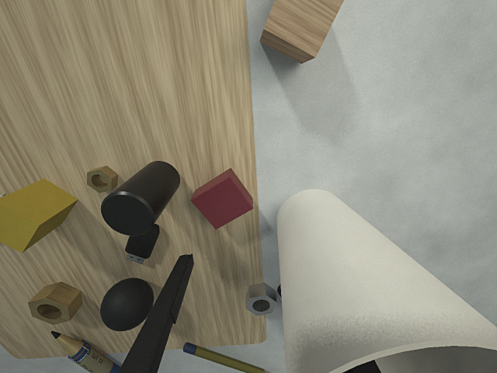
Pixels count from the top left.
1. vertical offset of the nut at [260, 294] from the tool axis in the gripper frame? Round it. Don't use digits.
down by three inches
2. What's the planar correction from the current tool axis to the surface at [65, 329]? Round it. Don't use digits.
left by eight inches, then down by six inches
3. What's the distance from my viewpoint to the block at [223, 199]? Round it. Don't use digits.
six inches
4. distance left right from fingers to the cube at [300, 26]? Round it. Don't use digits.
right by one inch
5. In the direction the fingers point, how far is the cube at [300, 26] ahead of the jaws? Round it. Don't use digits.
one inch
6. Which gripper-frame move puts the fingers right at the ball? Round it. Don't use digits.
left by four inches, then down by two inches, then forward by one inch
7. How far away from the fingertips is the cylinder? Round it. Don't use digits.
three inches
